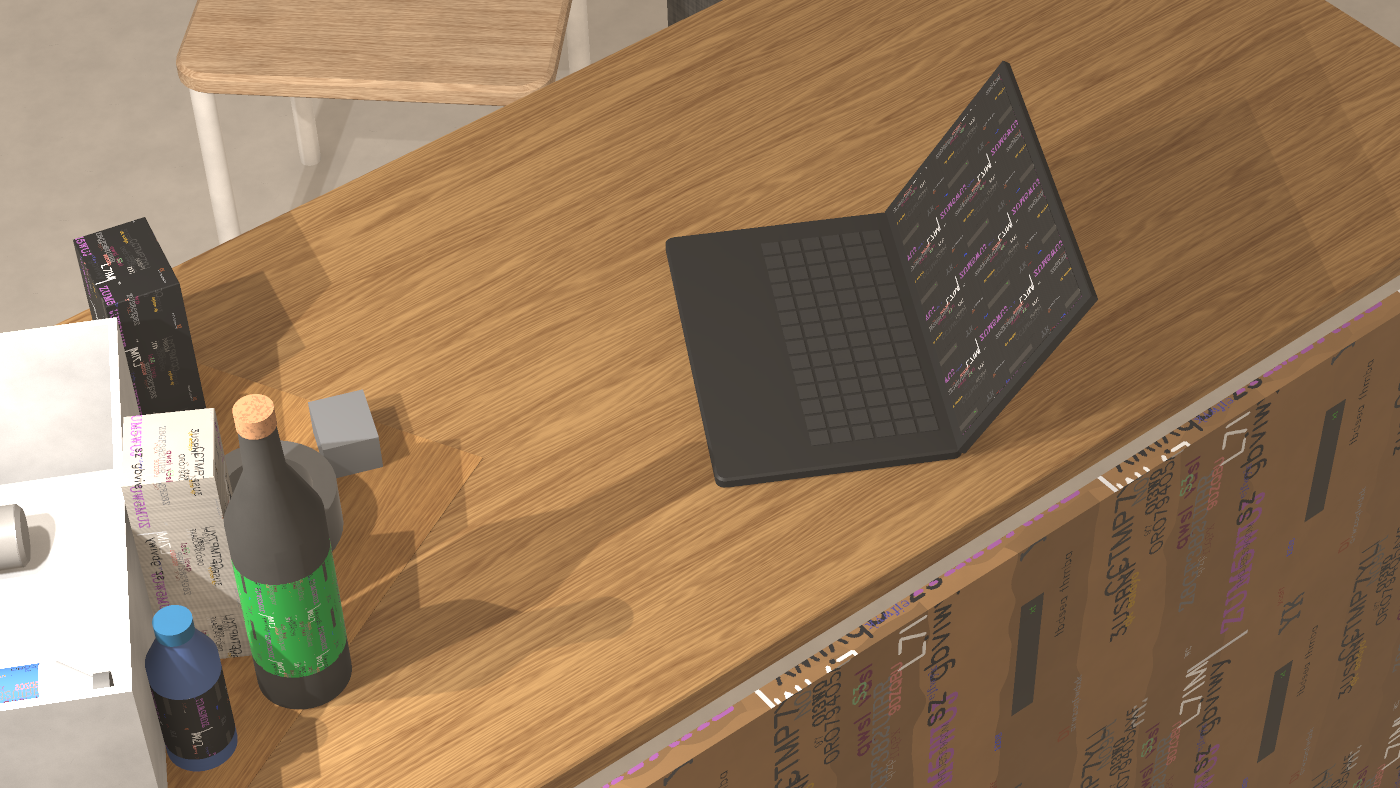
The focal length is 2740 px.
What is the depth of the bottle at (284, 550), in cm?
204.8
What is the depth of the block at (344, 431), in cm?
242.8
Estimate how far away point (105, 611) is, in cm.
225.1
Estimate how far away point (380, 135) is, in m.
3.776
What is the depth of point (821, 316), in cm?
246.9
